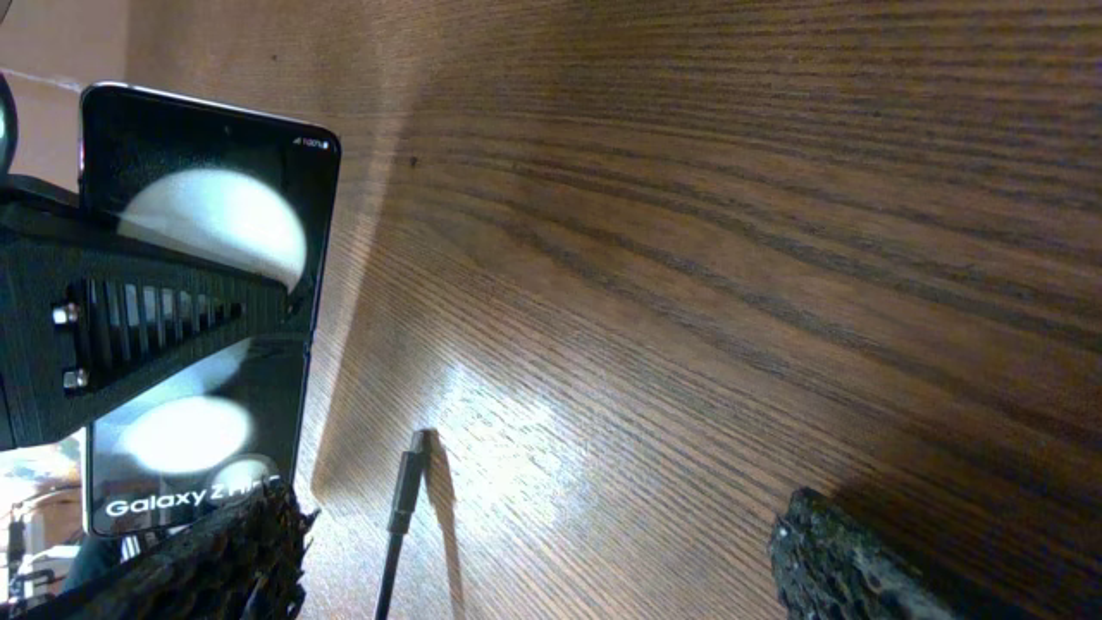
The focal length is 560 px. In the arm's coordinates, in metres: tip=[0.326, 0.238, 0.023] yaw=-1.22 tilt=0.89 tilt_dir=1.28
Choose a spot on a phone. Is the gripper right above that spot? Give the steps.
Phone: pixel (209, 174)
Spot straight below the gripper: (661, 477)
Error right in the picture ~ -0.129 m
Error up in the picture ~ 0.081 m
Picture right, in the arm's axes = (cos(yaw), sin(yaw)) = (cos(-1.22), sin(-1.22)) = (0.344, -0.939)
Picture up, in the arm's axes = (-sin(yaw), cos(yaw)) = (0.939, 0.344)
Move = error right * picture right + error up * picture up = -0.129 * (0.344, -0.939) + 0.081 * (0.939, 0.344) = (0.032, 0.149) m
New position = tip + move = (0.326, 0.238) + (0.032, 0.149) = (0.358, 0.387) m
Distance to move = sqrt(0.032**2 + 0.149**2) = 0.152 m
Lined up (within 0.02 m)? 0.152 >= 0.02, so no
